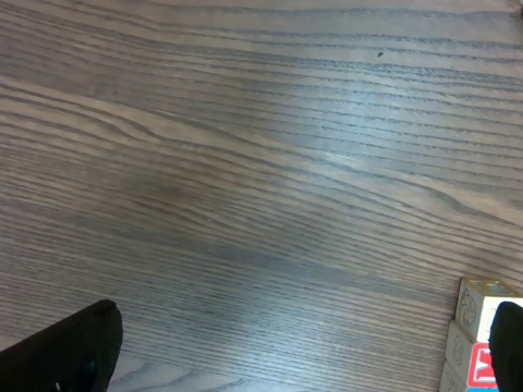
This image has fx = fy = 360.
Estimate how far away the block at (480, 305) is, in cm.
23.4
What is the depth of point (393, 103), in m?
0.220
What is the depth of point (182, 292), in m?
0.230
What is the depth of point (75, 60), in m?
0.204
